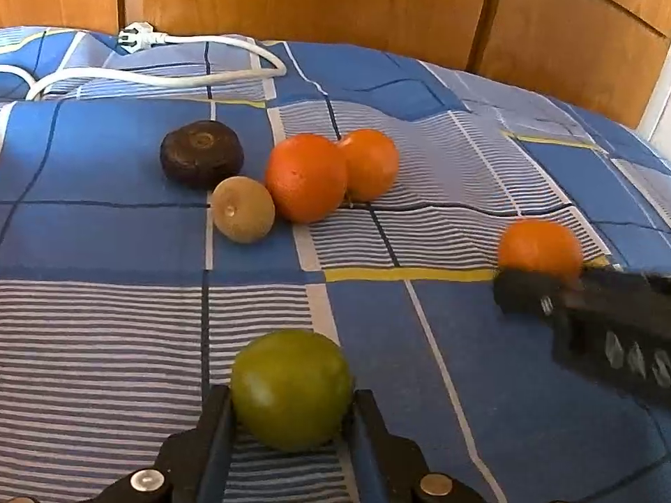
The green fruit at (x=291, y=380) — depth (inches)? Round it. 4 inches.
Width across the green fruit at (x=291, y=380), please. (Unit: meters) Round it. 0.03 meters.
